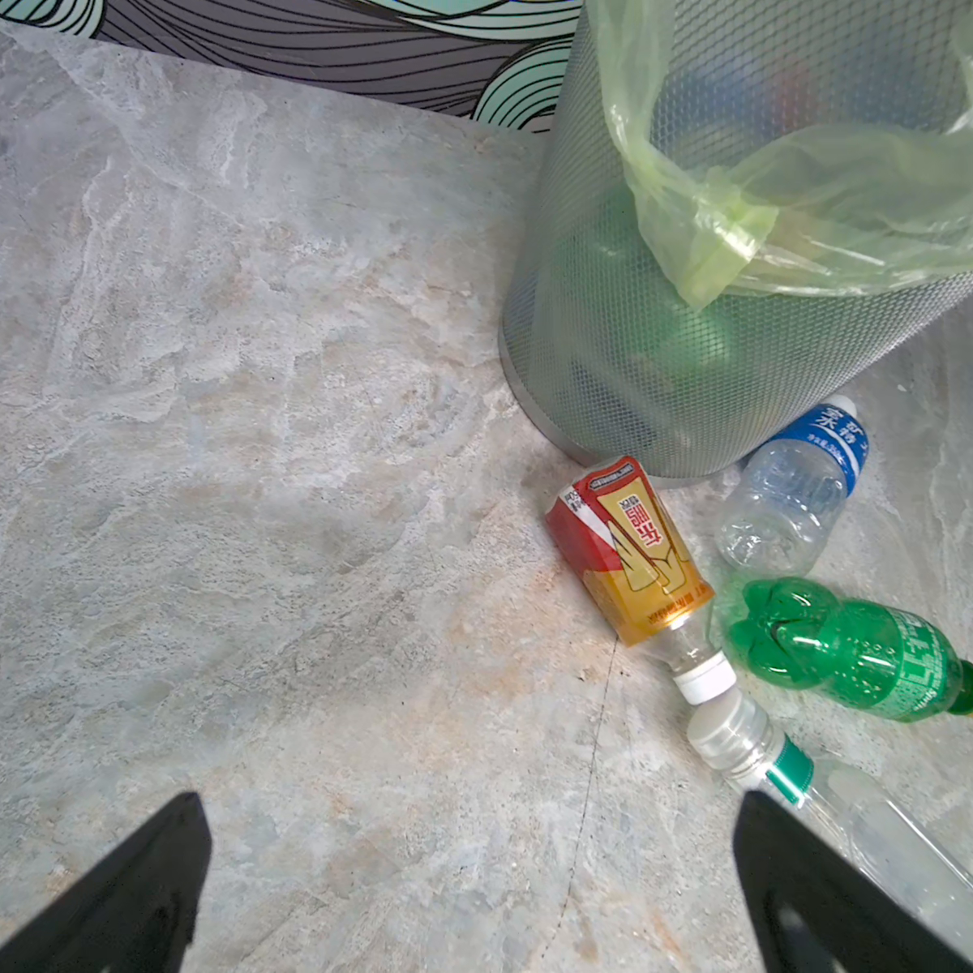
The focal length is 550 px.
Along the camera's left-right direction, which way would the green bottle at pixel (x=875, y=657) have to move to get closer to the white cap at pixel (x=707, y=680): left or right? Left.
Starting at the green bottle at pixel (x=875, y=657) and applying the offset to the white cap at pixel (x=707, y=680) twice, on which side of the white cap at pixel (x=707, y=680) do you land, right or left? Left.
